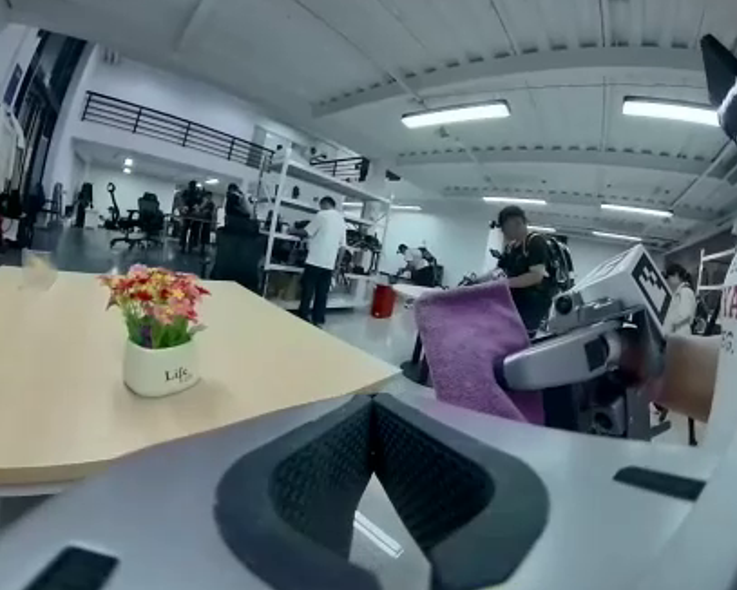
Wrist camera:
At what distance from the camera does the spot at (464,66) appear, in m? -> 2.026 metres.
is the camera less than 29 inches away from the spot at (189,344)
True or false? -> True.
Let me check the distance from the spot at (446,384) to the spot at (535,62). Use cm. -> 284.2 centimetres.
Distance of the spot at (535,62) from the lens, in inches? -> 64.2 inches.
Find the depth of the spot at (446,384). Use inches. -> 7.9 inches.
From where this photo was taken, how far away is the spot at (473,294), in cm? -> 21.8 centimetres.
